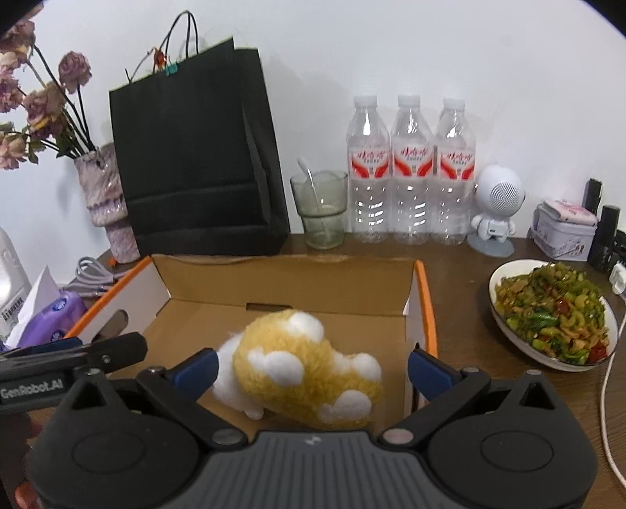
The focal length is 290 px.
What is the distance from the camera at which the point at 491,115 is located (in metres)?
0.333

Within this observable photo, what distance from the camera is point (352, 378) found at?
6.76 inches

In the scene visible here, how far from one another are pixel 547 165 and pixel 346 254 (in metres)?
0.393

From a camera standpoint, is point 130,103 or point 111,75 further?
point 111,75

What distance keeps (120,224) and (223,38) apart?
0.384 m

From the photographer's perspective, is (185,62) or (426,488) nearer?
(426,488)

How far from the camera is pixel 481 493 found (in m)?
0.035

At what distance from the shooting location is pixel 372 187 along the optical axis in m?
0.400

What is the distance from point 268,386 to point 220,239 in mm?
312

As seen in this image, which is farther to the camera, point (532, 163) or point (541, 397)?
point (532, 163)

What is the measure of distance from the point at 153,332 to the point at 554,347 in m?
0.442

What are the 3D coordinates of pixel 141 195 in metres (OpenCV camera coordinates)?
(-0.281, -0.140, 0.397)

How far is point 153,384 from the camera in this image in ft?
0.248

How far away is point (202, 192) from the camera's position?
1.253 feet

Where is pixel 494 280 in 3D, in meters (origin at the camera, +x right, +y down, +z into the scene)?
(0.207, -0.001, 0.290)

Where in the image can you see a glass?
(322, 208)

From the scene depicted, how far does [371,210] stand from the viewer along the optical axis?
42.8 centimetres

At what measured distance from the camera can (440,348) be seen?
0.858ft
